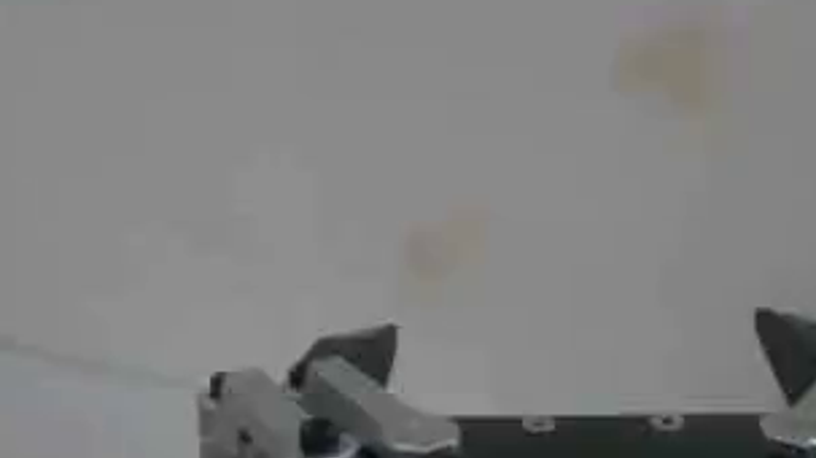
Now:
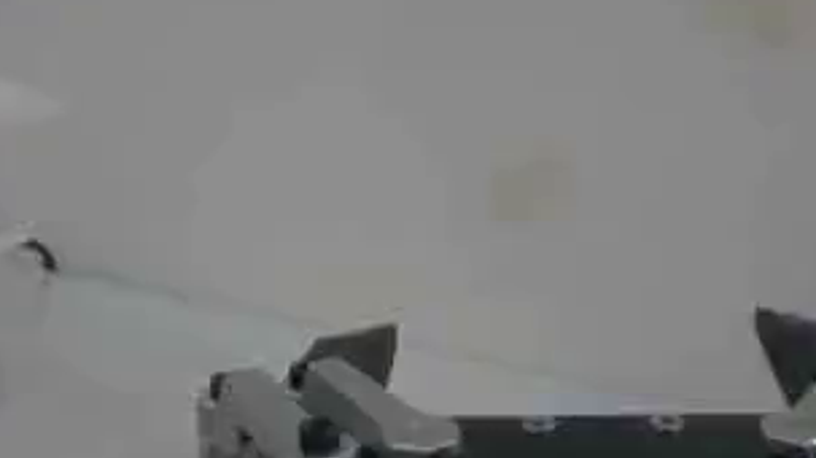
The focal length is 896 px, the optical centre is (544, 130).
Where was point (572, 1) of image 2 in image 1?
[482, 59]
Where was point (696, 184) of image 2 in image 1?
[609, 241]
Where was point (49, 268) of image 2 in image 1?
out of view
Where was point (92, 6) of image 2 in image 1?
out of view
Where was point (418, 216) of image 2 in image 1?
[328, 278]
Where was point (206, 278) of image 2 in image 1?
[107, 346]
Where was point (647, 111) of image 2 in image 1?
[559, 169]
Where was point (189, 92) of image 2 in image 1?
[89, 154]
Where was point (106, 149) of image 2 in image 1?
[1, 213]
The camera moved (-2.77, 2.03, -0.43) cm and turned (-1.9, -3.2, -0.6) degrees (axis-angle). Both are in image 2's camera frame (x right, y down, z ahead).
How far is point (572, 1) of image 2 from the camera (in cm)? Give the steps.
Match in image 1: (482, 59)
Lens distortion: small
Without the rotation = (482, 59) rotated by (1.9, 3.2, 0.6) degrees = (533, 29)
Shift in x = 533 - 572 = -39 px
Pixels from centre = 533 - 544 = -11 px
Depth = (focal length · move right - pixels from centre · move ahead) / shift = (896 · (-2.77) - (-11) · (-0.43)) / (-39) = (-2481.92 - 4.73) / (-39) = -2486.65 / (-39) = 63.8 cm
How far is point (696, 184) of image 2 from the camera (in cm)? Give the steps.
Match in image 1: (609, 241)
Lens distortion: small
Without the rotation = (609, 241) rotated by (1.9, 3.2, 0.6) degrees = (658, 212)
Shift in x = 658 - 696 = -38 px
Pixels from centre = 658 - 544 = 114 px
Depth = (focal length · move right - pixels from centre · move ahead) / shift = (896 · (-2.77) - 114 · (-0.43)) / (-38) = (-2481.92 - (-49.02)) / (-38) = -2432.9 / (-38) = 64.0 cm
